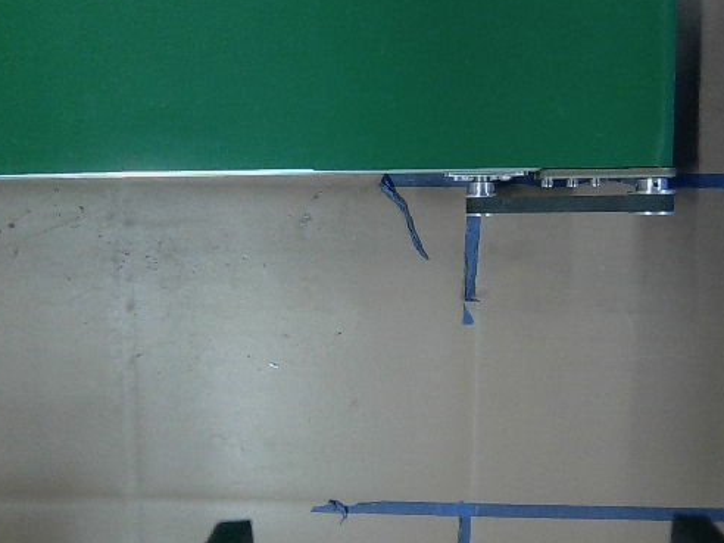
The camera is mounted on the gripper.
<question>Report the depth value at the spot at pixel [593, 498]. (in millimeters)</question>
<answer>About 485 millimeters.</answer>
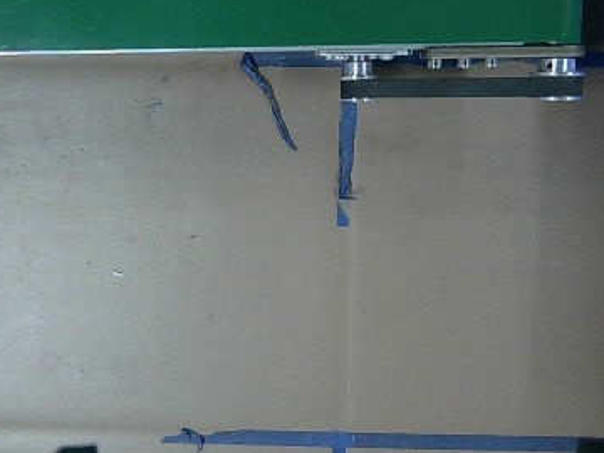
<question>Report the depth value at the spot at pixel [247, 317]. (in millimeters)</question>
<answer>About 492 millimeters.</answer>
